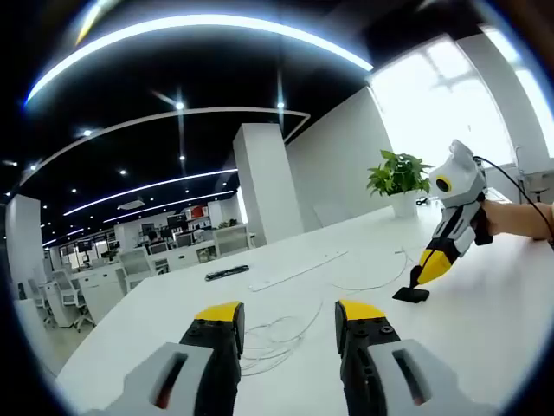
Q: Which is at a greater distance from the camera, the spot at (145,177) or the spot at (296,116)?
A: spot at (145,177)
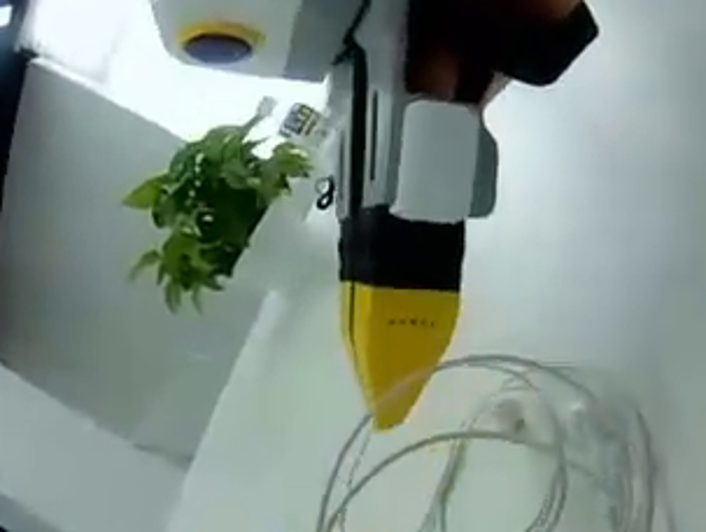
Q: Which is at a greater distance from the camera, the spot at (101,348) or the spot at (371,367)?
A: spot at (101,348)
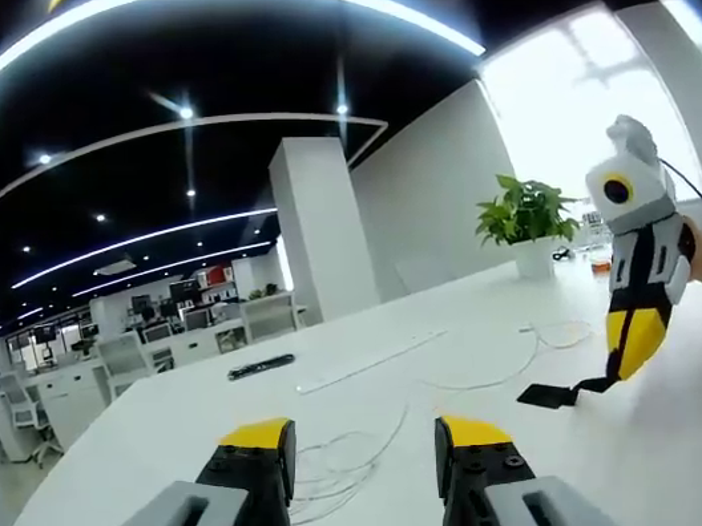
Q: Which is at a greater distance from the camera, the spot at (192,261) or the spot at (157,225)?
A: spot at (192,261)
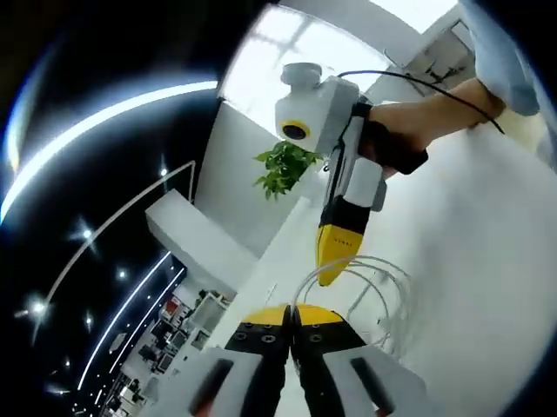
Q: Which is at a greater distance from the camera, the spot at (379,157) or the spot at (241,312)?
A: spot at (241,312)
